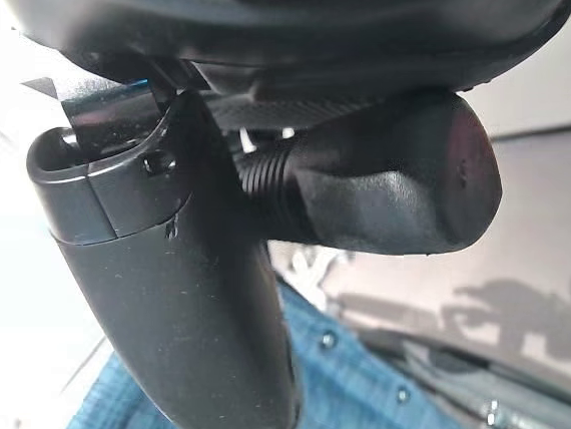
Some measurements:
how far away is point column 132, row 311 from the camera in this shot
60mm
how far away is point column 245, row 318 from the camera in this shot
67mm
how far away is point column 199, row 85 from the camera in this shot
60mm
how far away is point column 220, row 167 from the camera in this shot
61mm
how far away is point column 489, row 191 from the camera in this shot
67mm
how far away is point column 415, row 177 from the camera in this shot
58mm
